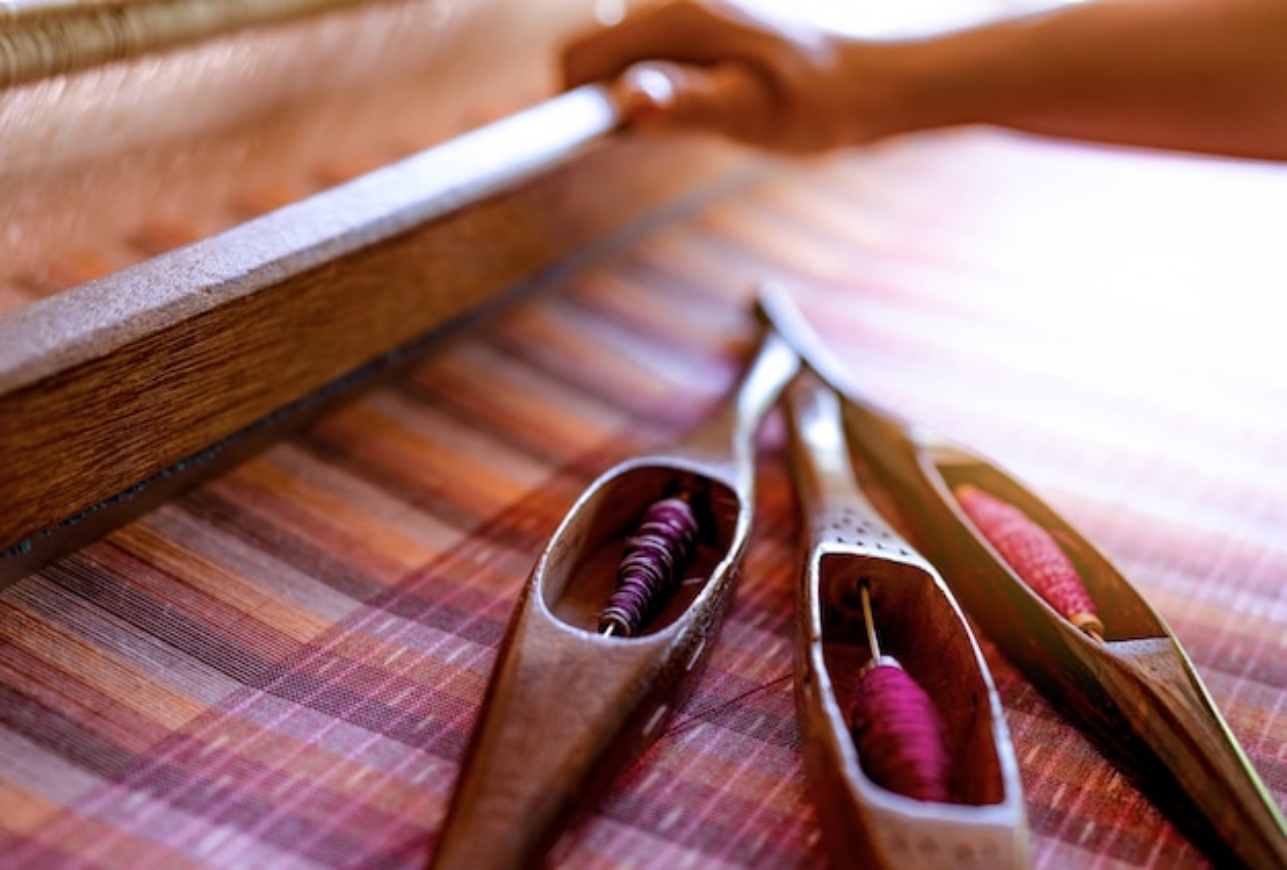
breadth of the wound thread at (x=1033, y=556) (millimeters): 17
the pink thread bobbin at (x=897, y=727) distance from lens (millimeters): 565
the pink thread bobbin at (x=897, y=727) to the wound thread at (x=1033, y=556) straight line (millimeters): 119
